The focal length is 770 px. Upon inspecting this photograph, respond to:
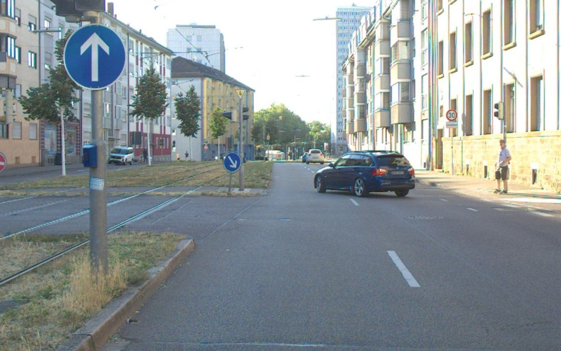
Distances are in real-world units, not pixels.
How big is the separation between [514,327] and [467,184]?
24.6 m

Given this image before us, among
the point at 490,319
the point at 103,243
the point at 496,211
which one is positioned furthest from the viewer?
the point at 496,211

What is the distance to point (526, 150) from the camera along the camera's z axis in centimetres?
2875

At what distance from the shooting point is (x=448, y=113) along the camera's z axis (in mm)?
39071

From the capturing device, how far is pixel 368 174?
24.3 m

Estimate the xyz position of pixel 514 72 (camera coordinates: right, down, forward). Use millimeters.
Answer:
(9348, -3926, 30385)

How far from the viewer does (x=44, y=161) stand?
213 feet

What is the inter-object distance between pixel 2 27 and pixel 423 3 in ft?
97.2

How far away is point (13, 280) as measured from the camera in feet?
27.7

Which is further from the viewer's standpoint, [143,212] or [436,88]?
[436,88]

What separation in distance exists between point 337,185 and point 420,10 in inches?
1035

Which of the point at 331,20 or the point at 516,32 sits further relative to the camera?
the point at 331,20

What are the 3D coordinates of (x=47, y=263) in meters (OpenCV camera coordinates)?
(-2.90, 1.04, 9.70)

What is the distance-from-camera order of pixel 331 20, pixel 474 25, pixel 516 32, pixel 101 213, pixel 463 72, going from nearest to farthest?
pixel 101 213 → pixel 516 32 → pixel 474 25 → pixel 463 72 → pixel 331 20

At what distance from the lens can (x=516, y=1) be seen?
29.9 meters

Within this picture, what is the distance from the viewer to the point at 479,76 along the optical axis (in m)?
35.3

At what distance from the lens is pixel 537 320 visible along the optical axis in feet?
23.1

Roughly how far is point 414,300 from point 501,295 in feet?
3.41

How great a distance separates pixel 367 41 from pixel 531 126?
4956cm

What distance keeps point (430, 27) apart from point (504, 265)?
37.3 m

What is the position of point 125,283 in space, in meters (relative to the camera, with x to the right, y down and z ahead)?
(-1.50, 1.00, 7.57)

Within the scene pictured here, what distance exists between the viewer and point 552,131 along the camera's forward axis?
25.9 meters

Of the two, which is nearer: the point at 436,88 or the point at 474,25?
the point at 474,25
